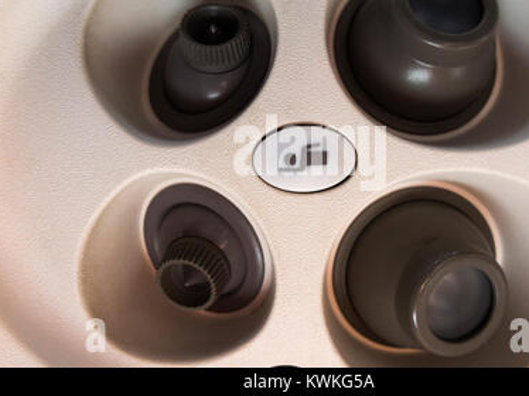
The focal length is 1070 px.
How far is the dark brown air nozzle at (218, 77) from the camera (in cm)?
34.4
